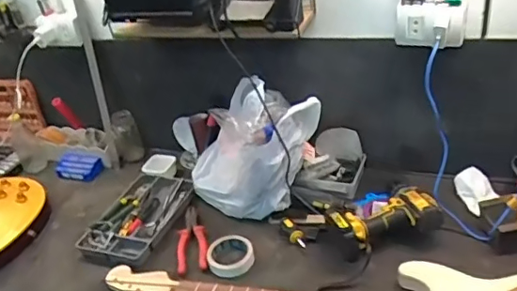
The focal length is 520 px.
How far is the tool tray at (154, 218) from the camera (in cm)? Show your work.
Edge pixels: (172, 178), (99, 264)
Physical span parallel to the image plane ≈ 26.2 cm
Span in the image = √((172 − 99)² + (264 − 178)²) = 113 px
Depth = focal length × physical span ÷ span in the image = 520 × 26.2 ÷ 113 = 120.6 cm
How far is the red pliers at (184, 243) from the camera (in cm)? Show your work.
Edge pixels: (186, 209), (186, 272)
Physical span parallel to the image plane ≈ 13.7 cm
Span in the image = 272 − 209 = 63 px
Depth = focal length × physical span ÷ span in the image = 520 × 13.7 ÷ 63 = 113.1 cm
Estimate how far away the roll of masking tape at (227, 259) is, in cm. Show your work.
Edge pixels: (206, 256), (255, 256)
Physical span parallel to the image plane ≈ 9.9 cm
Span in the image = 255 − 206 = 49 px
Depth = focal length × physical span ÷ span in the image = 520 × 9.9 ÷ 49 = 105.1 cm
